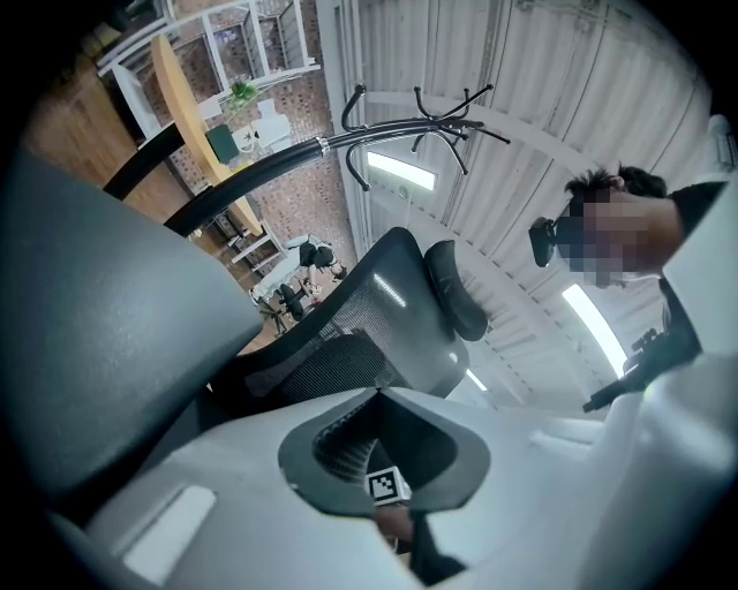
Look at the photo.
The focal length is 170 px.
the headrest at x=460, y=295 z-depth ... 54.0 cm
depth reading for the spot at pixel x=366, y=206 ... 304.2 cm
extra depth of the spot at pixel x=271, y=309 over the spot at pixel x=534, y=277 ... 56.0 cm
the spot at pixel x=368, y=348 camera range ... 34.5 cm
estimated 3D distance, the spot at pixel x=255, y=375 to the headrest at x=460, y=295 ... 58.5 cm
the spot at pixel x=374, y=272 range from camera ... 36.4 cm
farther item, the spot at pixel x=255, y=375 vs the spot at pixel x=521, y=319 ... the spot at pixel x=521, y=319
